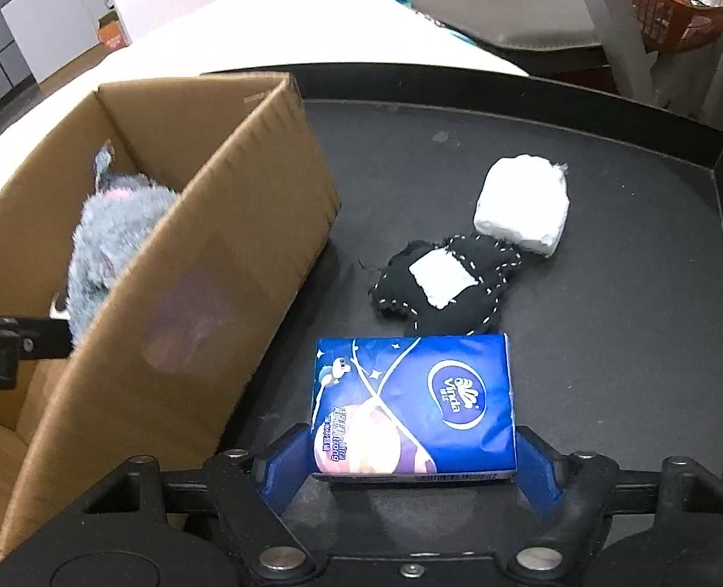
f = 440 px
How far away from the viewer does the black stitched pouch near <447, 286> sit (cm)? 18.3 centimetres.
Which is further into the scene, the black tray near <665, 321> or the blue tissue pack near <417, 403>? The black tray is more distant.
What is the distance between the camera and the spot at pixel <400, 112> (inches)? Estimated at 11.3 inches.
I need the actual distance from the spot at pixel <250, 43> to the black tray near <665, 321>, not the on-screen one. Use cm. Close to 48.2 centimetres.
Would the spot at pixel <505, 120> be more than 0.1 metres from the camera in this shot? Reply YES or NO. YES
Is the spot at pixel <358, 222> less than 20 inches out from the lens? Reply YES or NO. YES
